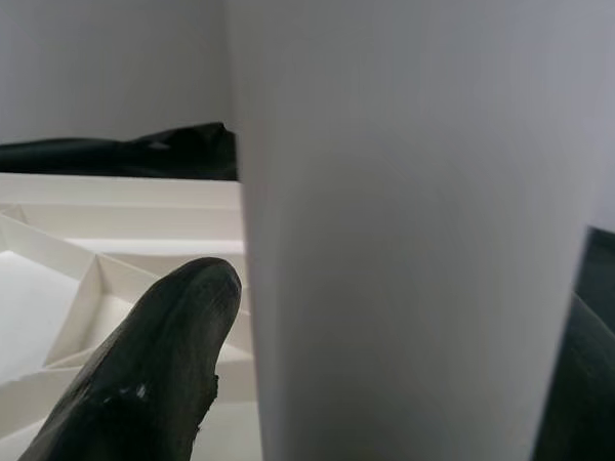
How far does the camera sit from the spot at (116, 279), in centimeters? I'd say 24.8 centimeters.
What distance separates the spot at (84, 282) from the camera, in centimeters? Depth: 23.0 centimeters.
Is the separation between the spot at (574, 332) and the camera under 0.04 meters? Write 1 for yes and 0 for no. 0
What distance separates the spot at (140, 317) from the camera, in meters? That's 0.069 meters.
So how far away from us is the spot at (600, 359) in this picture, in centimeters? Close to 6.1 centimeters.
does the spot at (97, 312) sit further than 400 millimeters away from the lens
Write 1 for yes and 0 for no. 0
